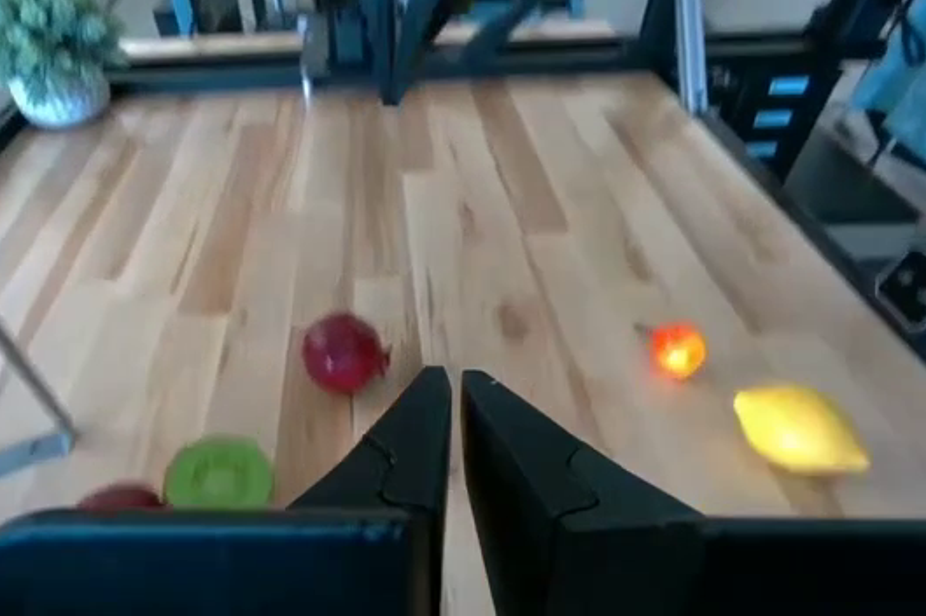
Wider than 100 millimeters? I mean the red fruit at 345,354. Nope.
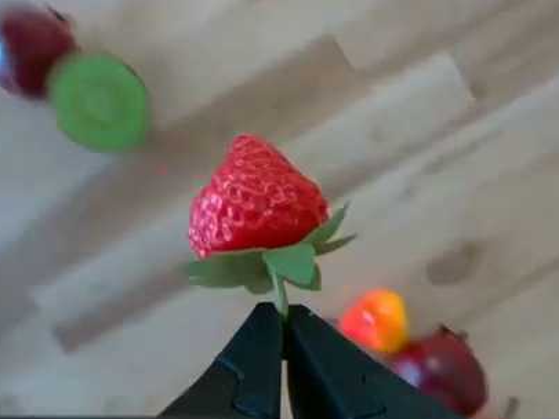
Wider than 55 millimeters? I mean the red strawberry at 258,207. Nope.
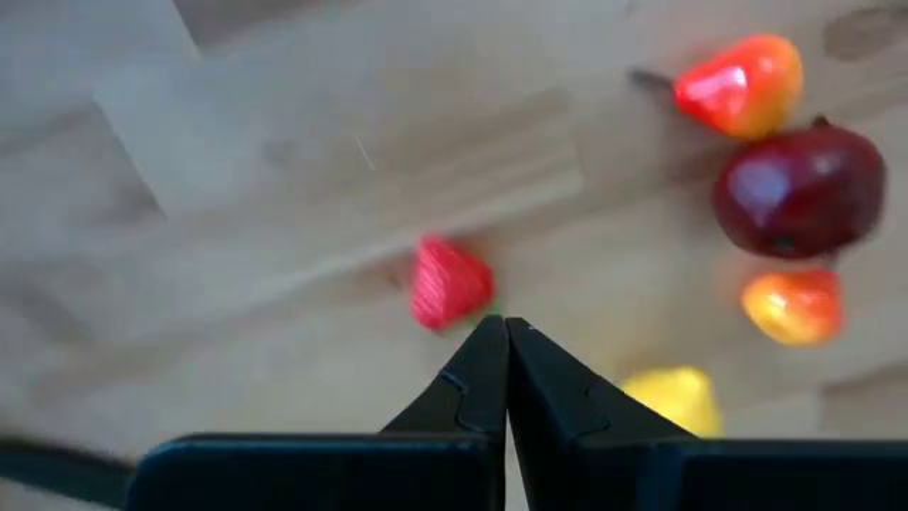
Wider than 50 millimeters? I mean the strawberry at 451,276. Nope.
